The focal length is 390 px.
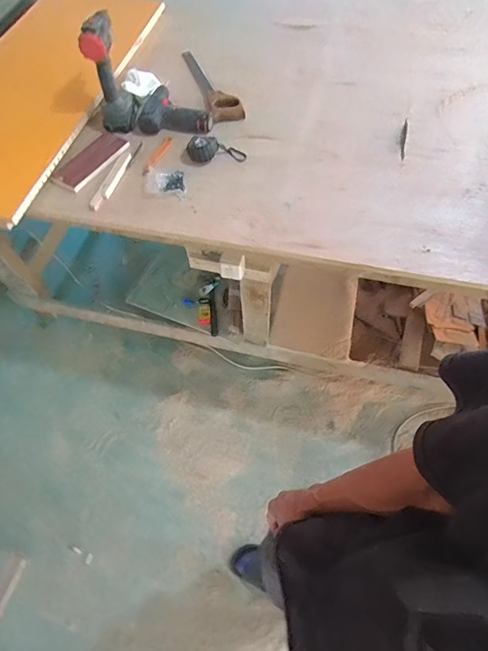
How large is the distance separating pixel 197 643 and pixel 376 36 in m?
1.899

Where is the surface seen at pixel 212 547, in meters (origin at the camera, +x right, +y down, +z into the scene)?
(-0.104, 0.731, 1.287)

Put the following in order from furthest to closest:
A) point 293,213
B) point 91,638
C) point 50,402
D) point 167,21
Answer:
1. point 50,402
2. point 167,21
3. point 91,638
4. point 293,213

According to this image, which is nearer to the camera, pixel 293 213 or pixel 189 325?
pixel 293 213

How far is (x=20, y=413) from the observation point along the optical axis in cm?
151.6

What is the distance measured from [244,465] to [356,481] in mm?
978

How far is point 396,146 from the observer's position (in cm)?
97.9

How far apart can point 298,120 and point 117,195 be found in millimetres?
533

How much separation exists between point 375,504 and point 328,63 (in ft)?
3.973

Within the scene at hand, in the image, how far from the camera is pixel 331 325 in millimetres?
1349

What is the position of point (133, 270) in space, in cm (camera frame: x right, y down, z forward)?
(-51.8, -25.6, 182.7)

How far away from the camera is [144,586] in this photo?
122.3cm

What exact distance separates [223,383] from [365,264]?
2.865ft

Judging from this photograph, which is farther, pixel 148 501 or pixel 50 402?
pixel 50 402

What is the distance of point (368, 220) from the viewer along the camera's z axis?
34.61 inches

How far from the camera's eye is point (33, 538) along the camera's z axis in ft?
4.310

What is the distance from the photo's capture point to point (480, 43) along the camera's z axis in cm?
111.6

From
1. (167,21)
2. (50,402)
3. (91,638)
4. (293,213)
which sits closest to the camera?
(293,213)

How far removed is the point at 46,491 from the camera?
1370 mm

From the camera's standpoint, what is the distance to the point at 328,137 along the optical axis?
3.338ft

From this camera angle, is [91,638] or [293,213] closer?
[293,213]

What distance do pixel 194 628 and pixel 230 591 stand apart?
5.54 inches

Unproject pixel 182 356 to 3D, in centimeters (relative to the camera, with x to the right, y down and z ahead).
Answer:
(-24.9, 12.7, 157.8)
